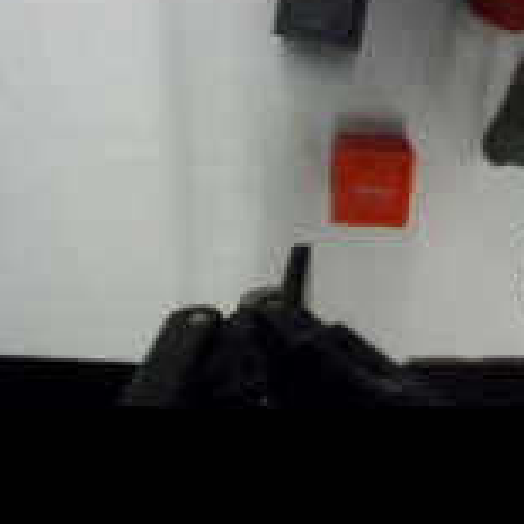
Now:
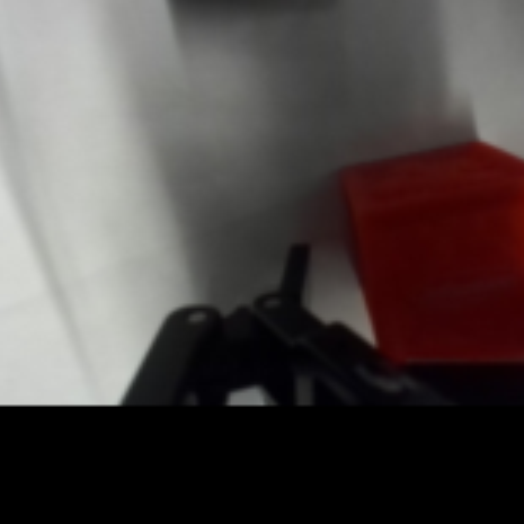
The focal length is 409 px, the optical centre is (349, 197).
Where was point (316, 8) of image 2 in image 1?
[347, 60]
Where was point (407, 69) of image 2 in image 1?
[381, 96]
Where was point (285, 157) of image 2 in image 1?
[317, 120]
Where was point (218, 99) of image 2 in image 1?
[295, 87]
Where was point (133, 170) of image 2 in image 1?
[250, 108]
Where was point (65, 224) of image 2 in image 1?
[213, 124]
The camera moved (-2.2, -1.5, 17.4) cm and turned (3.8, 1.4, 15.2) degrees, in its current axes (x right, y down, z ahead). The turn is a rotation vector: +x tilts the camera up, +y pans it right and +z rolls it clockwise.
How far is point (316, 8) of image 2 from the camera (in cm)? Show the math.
Match in image 1: (347, 60)
Lens distortion: small
With the camera's turn undone = (347, 60) rotated by (-3.8, -1.4, -15.2) degrees = (306, 96)
Disparity in y = 96 − 8 = 88 px
Pixels from centre = 96 − 197 = -101 px
Depth = (focal length × move down − pixels from centre × move ahead) / disparity = (409 × (-1.5) − (-101) × 17.4) / 88 = (-613.5 − (-1757.4)) / 88 = 1143.9 / 88 = 13.0 cm
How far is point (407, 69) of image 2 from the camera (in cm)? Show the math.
Match in image 1: (381, 96)
Lens distortion: small
With the camera's turn undone = (381, 96) rotated by (-3.8, -1.4, -15.2) degrees = (347, 121)
Disparity in x = 347 − 407 = -60 px
Pixels from centre = 347 − 349 = -2 px
Depth = (focal length × move right − pixels from centre × move ahead) / disparity = (409 × (-2.2) − (-2) × 17.4) / (-60) = (-899.8 − (-34.8)) / (-60) = -865 / (-60) = 14.4 cm
